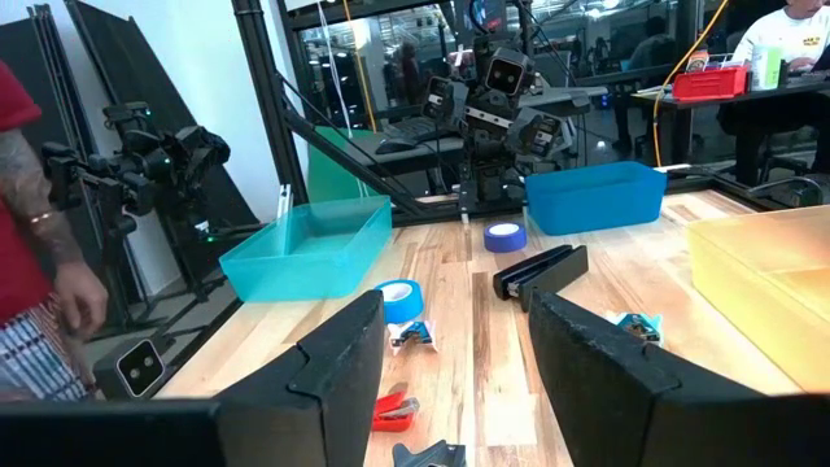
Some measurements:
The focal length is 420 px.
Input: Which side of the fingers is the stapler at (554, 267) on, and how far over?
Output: 0.137 m to the right
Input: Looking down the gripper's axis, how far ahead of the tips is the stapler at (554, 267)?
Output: 0.333 m
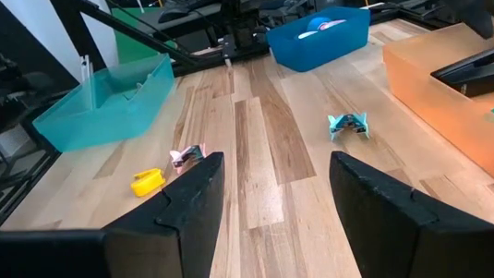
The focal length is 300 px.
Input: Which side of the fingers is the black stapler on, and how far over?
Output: 0.282 m to the right
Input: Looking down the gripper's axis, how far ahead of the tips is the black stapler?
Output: 0.262 m
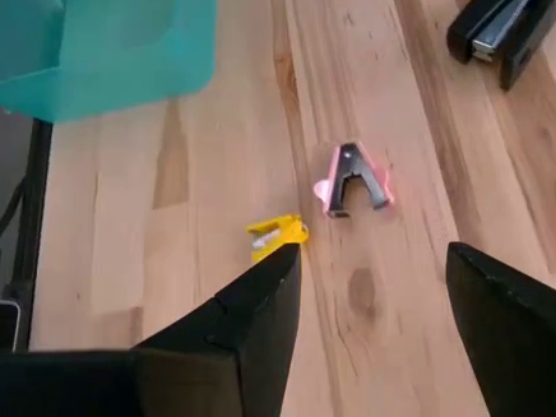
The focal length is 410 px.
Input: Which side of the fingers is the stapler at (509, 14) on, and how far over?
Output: 0.100 m to the right
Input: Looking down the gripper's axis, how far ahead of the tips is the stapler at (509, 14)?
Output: 0.199 m
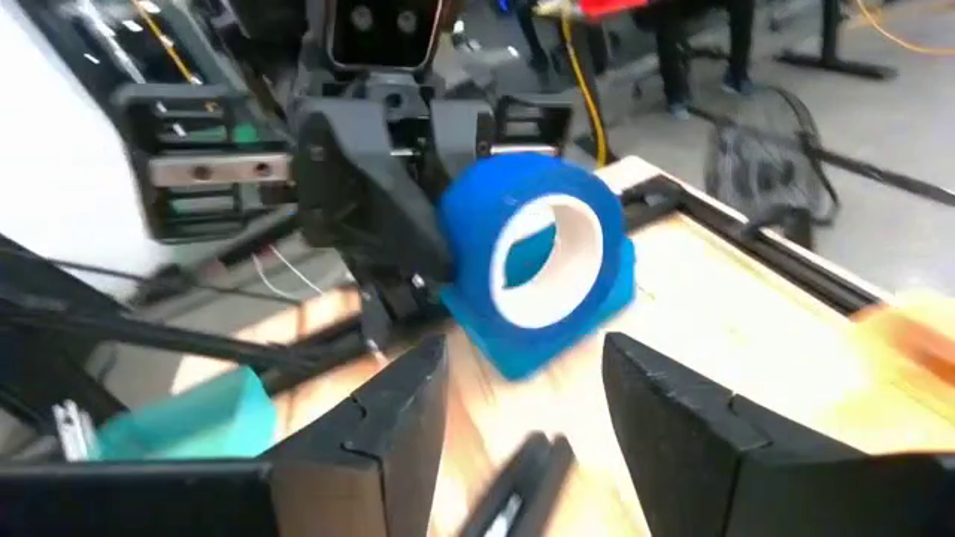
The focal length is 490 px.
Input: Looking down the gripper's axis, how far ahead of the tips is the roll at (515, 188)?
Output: 0.037 m
